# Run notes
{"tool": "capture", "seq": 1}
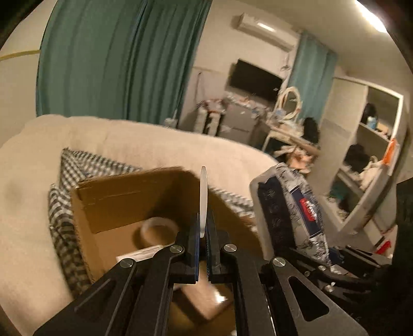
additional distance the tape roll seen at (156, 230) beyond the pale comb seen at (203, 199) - 0.22 meters
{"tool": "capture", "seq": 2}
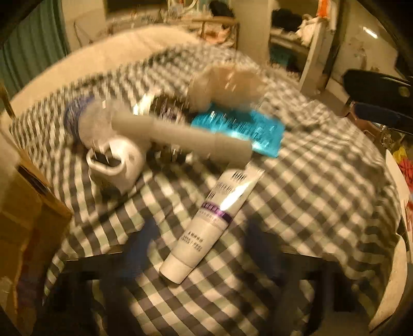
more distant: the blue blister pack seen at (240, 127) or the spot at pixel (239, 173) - the blue blister pack seen at (240, 127)
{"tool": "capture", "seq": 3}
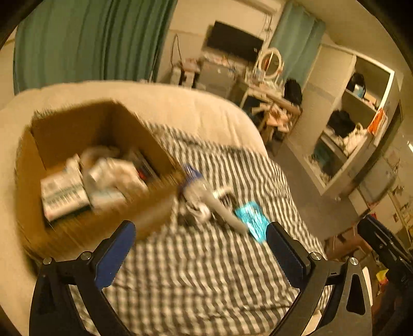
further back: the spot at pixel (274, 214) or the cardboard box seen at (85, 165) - the spot at pixel (274, 214)
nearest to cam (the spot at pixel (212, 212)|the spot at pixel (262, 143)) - the spot at pixel (212, 212)
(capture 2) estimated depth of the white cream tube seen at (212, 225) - 0.11 meters
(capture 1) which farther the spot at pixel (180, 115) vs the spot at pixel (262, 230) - the spot at pixel (180, 115)
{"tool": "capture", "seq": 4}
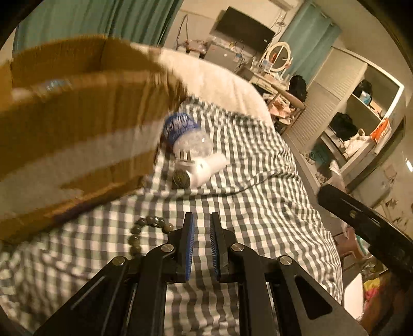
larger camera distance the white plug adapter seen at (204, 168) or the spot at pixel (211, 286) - the white plug adapter seen at (204, 168)
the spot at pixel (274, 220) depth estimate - 0.24 meters
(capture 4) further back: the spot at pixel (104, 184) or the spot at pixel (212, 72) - the spot at pixel (212, 72)
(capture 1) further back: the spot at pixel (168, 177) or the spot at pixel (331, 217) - the spot at pixel (331, 217)
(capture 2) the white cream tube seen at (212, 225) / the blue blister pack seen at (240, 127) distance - 0.10 meters
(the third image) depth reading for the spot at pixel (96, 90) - 0.47 meters
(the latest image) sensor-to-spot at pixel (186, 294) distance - 0.14 meters
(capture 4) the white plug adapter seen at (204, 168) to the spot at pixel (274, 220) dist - 0.15 meters
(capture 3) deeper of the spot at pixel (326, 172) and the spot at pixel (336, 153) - the spot at pixel (326, 172)
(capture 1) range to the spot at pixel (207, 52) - 1.66 meters
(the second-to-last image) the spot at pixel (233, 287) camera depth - 0.24 meters
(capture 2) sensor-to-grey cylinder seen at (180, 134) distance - 0.12 meters
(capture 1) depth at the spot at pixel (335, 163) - 1.75 meters
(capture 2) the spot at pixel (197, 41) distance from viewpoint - 0.29 meters
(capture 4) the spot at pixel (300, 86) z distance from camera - 1.79 meters
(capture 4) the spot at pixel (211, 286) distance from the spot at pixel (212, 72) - 0.58 meters
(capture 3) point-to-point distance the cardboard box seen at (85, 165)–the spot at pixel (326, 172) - 2.66 meters
